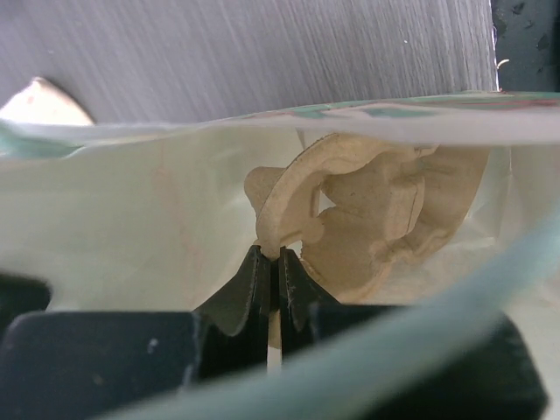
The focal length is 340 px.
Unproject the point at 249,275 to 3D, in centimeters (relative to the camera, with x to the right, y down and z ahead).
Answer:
(-1.0, 2.0, 10.7)

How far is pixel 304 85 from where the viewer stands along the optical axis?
312 millimetres

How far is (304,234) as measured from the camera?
164mm

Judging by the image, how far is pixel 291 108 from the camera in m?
0.32

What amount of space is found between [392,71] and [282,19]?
10.3 cm

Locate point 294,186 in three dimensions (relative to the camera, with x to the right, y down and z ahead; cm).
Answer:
(0.5, -0.9, 12.8)

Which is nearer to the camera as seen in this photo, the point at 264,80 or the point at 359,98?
the point at 359,98

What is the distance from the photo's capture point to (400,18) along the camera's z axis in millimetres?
260

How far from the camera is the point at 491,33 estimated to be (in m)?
0.24

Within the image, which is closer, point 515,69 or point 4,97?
point 515,69

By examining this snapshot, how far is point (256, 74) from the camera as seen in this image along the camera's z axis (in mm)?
323

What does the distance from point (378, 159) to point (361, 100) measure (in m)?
0.16

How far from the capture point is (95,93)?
40.4cm

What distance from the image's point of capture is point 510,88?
0.860 ft

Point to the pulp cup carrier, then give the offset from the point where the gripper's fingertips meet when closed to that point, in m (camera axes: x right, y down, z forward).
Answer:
[376, 218], offset (0.052, -0.015, 0.027)

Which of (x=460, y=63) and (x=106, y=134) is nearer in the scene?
(x=460, y=63)

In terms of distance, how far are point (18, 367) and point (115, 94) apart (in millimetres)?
427

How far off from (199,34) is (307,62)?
11.0 centimetres
